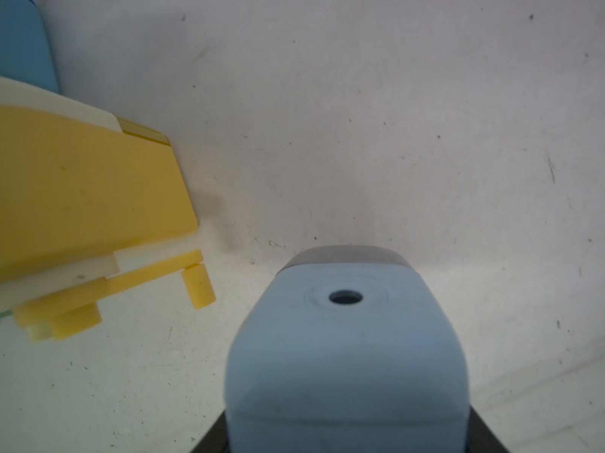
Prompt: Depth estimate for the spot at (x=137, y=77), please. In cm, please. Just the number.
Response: 16.3

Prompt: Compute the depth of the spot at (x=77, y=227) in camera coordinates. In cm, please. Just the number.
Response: 10.6

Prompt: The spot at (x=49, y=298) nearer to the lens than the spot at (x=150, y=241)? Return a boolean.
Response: true

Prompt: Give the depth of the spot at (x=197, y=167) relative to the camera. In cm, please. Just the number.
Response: 16.2

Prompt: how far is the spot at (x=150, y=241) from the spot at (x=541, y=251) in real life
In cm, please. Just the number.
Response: 20.9

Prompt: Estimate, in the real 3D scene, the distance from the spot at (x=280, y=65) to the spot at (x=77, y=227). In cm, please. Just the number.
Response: 11.8

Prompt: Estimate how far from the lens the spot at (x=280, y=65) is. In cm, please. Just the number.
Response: 14.7

